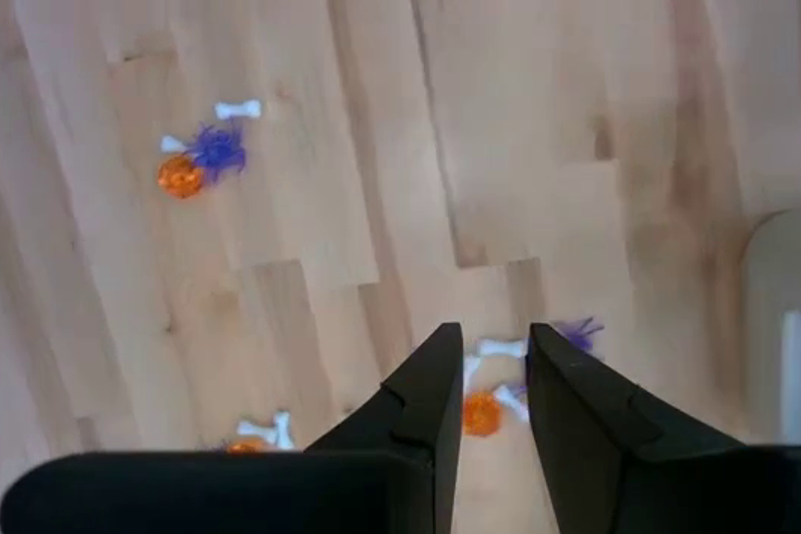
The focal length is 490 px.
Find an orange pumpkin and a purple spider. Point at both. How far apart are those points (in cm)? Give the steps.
Orange pumpkin: pixel (180, 174), depth ≈ 26.7 cm
Purple spider: pixel (216, 150), depth ≈ 26.5 cm
Difference in the image plane ≈ 2.5 cm
Depth difference = 26.7 − 26.5 = 0.2 cm
Distance = √(difference in the image plane² + depth difference²) = √(2.5² + 0.2²) = 2.5 cm
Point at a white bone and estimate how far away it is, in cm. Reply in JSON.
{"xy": [251, 107], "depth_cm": 26.0}
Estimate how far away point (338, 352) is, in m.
0.282
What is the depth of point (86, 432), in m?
0.315
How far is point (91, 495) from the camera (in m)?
0.034
